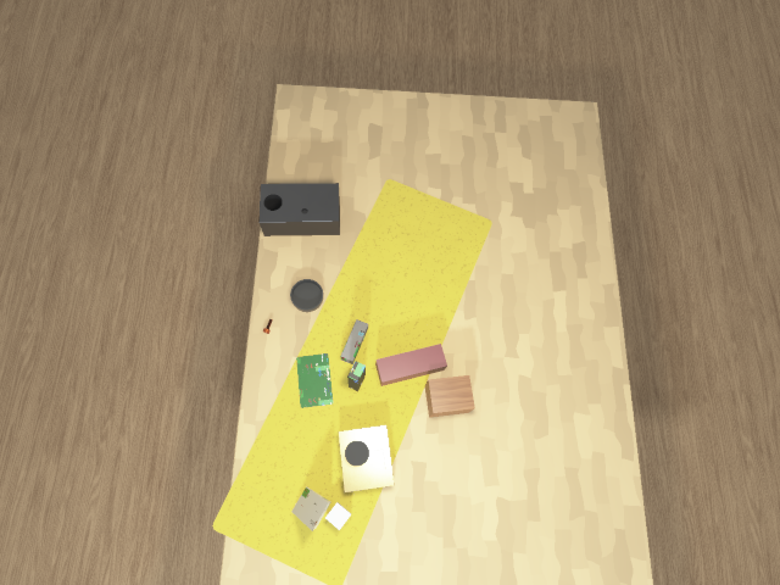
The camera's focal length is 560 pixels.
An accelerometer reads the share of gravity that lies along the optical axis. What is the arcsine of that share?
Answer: 70 deg
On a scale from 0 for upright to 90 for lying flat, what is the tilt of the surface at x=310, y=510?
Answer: 28 deg
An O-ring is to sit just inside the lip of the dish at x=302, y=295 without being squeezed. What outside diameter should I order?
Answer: 2.1 inches
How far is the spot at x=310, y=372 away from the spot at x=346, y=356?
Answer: 2.7 inches
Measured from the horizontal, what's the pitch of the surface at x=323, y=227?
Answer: 89 deg
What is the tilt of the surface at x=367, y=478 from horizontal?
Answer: 0 deg
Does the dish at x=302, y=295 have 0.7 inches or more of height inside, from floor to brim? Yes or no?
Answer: No
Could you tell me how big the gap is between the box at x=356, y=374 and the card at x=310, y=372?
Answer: 1.1 inches
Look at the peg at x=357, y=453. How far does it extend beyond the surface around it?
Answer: 0.4 inches
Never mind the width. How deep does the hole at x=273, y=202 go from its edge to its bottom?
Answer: 2.0 inches
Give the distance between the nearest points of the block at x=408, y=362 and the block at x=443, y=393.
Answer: 0.7 inches
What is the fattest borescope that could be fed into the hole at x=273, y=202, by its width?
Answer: 1.3 inches
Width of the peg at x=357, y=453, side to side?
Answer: 1.5 inches
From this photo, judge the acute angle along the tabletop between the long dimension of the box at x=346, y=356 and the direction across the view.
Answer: 69 deg
